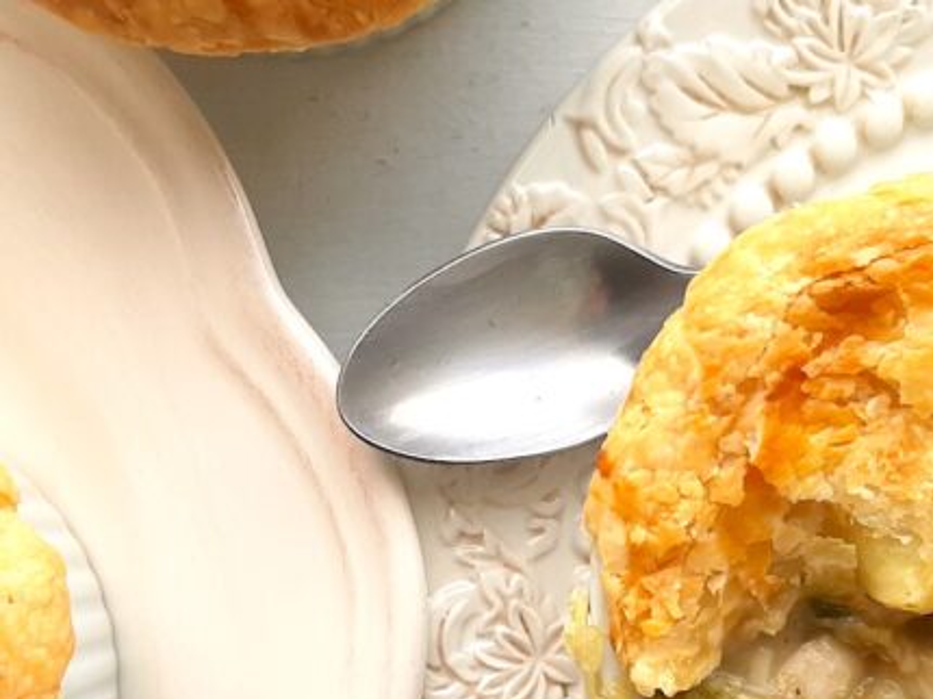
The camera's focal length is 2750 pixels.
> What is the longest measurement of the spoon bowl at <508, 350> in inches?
2.5
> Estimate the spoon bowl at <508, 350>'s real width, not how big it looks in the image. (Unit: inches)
1.4
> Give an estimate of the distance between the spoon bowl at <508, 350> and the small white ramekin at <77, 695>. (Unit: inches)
3.7
